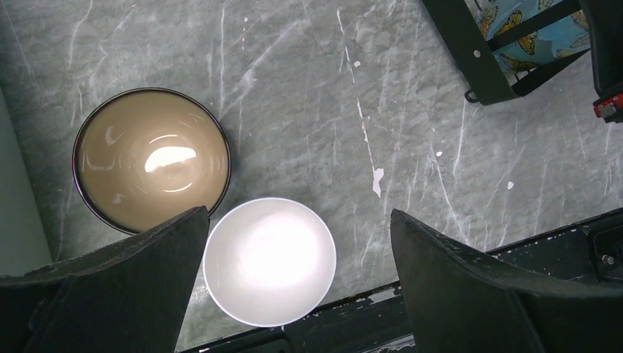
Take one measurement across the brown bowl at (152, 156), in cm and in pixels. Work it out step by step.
Actual size ≈ 12.2 cm
Edges: (73, 177), (225, 137)
Apparent size = √((225 − 73)² + (177 − 137)²) = 157 px
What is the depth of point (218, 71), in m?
0.33
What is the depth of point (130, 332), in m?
0.09
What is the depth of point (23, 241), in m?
0.26
